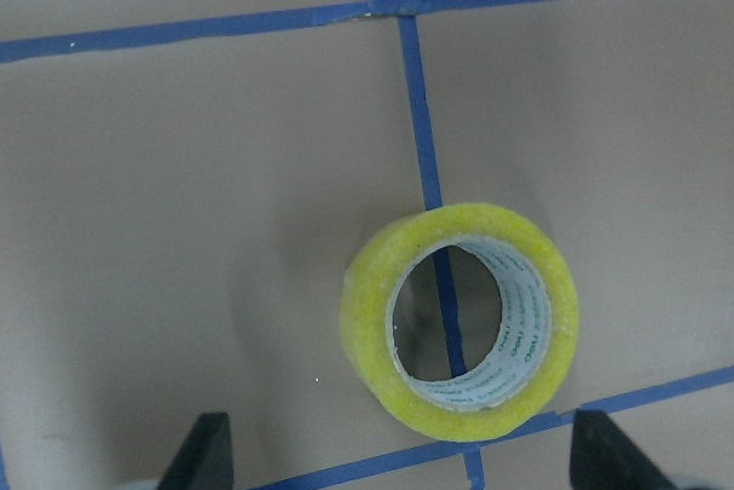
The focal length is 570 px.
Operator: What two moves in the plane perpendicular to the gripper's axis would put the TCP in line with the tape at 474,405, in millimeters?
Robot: 42 right and 41 down
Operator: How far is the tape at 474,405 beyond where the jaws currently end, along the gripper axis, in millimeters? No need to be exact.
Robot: 108
